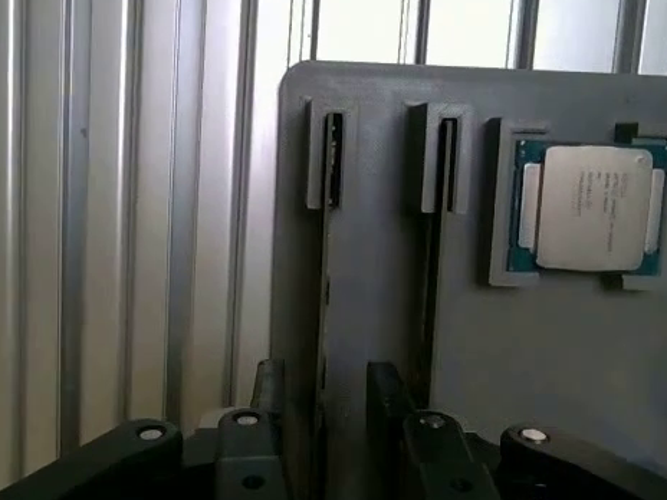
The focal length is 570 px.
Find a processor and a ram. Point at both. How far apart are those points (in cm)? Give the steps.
Processor: at (584, 206), depth ≈ 18.9 cm
Ram: at (322, 298), depth ≈ 18.0 cm
Difference across the image ≈ 9.3 cm
Depth difference = 18.9 - 18.0 = 0.9 cm
Distance = √(difference across the image² + depth difference²) = √(9.3² + 0.9²) = 9.3 cm
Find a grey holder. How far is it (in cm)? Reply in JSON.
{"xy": [539, 368], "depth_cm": 20.8}
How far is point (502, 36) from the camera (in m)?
0.20
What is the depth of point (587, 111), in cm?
20.0
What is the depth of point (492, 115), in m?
0.20
